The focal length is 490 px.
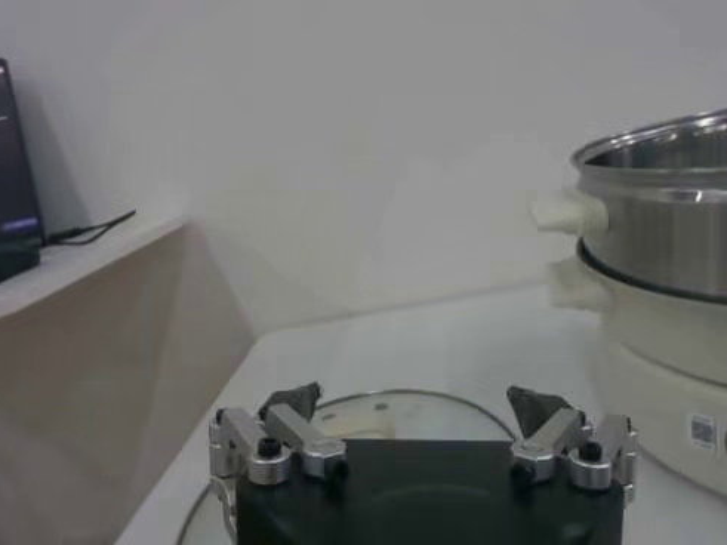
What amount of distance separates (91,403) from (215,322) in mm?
292

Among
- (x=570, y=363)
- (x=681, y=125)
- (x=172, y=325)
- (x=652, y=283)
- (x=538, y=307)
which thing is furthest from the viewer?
(x=172, y=325)

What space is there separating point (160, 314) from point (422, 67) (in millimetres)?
556

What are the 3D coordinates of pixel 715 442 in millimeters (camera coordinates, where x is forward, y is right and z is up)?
(289, 222, -107)

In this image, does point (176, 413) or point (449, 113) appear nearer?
point (449, 113)

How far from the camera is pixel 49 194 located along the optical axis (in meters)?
0.773

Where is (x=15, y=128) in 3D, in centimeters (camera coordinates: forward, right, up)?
(71.1, -48.4, 20.1)

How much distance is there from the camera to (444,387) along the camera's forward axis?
518 millimetres

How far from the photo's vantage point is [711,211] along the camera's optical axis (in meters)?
0.245

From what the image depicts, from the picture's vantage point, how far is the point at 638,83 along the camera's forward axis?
0.615 meters

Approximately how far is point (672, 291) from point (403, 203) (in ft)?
1.502

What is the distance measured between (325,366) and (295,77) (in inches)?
15.38

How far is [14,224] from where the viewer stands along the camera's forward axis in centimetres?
72.7

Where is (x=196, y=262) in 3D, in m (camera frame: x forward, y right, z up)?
(0.775, -0.258, 0.015)

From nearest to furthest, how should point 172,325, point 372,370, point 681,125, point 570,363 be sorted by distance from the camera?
point 681,125
point 570,363
point 372,370
point 172,325

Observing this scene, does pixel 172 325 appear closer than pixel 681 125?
No

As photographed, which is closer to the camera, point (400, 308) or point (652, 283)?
point (652, 283)

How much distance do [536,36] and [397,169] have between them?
0.820ft

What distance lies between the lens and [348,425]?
485mm

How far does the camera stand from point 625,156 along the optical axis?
0.424 meters

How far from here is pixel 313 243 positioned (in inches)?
29.10

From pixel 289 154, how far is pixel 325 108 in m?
0.082

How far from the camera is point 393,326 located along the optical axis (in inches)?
27.00
